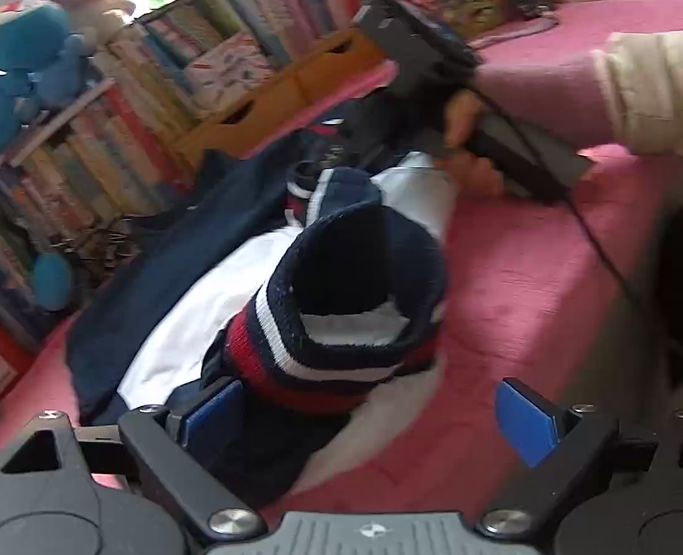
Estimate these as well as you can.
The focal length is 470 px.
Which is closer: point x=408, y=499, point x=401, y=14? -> point x=408, y=499
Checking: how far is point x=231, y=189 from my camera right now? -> 19.9in
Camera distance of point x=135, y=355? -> 13.9in
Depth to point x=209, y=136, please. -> 26.8in
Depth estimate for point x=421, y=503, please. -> 7.0in
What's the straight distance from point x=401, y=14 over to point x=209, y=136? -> 19.8in
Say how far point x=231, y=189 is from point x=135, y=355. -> 8.9in
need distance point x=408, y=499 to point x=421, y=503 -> 0.2in
